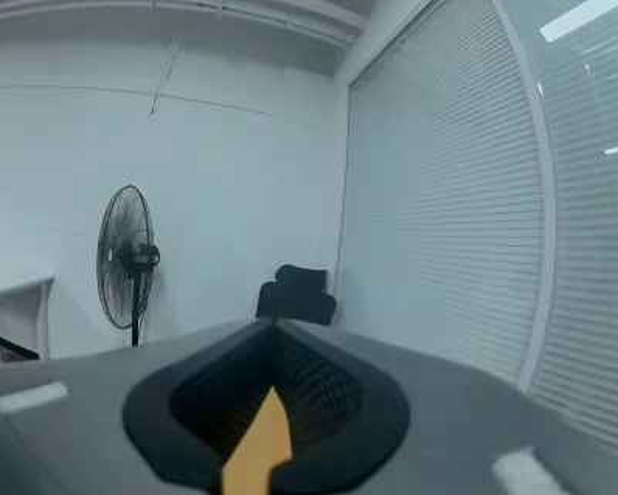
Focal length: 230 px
Q: Checking: how far is the white wall seen at <194, 173> from my camera right now (m)? Return JSON.
A: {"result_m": 1.38}
Q: Work out how far the spot at pixel <320, 67> is from the camera's viewpoint. (in m) Return JSON.
A: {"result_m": 1.59}
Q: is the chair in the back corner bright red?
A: No, it's black.
Q: Tell me the distance between the spot at pixel <137, 146> and the white wall seen at <194, 173>. (in m) Return JSON.
A: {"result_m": 0.46}
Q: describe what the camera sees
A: A wide-angle view of a white room with a standing fan, an office chair and windows with closed blinds, with a grey surface up close holding a dark mesh-textured basket-like piece and a yellow-orange pointed part at the bottom.
